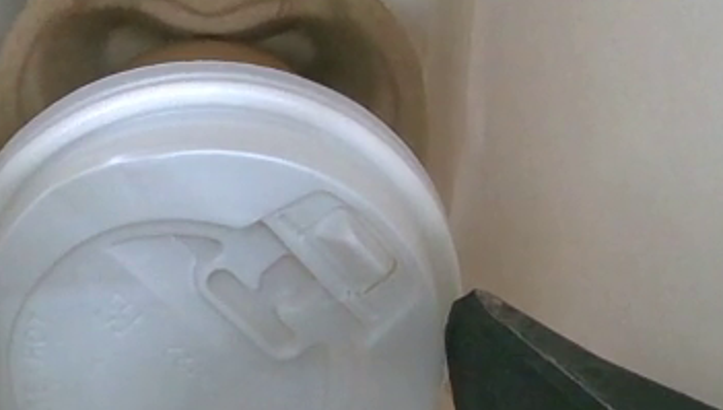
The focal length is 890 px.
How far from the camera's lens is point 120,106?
132 millimetres

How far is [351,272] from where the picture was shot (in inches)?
5.48

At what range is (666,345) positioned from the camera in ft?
0.55

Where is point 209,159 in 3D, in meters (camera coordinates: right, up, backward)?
(-0.023, 0.007, -0.130)

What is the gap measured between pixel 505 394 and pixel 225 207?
4.7cm

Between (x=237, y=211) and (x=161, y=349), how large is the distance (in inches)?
1.06

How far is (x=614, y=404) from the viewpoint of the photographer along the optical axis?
3.78 inches

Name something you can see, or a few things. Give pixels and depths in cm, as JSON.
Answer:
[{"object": "takeout coffee", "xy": [186, 388], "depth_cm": 14.3}]

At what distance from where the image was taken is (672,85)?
0.16 m

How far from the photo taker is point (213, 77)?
13.4 centimetres

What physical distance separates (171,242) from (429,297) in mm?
41

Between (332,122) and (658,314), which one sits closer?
(332,122)

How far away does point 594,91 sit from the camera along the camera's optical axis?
166 mm

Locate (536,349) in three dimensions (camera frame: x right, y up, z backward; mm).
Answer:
(21, -18, -115)

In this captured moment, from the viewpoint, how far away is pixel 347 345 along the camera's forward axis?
14.3cm

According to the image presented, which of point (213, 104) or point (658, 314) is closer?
point (213, 104)

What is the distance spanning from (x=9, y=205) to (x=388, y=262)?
5.9cm
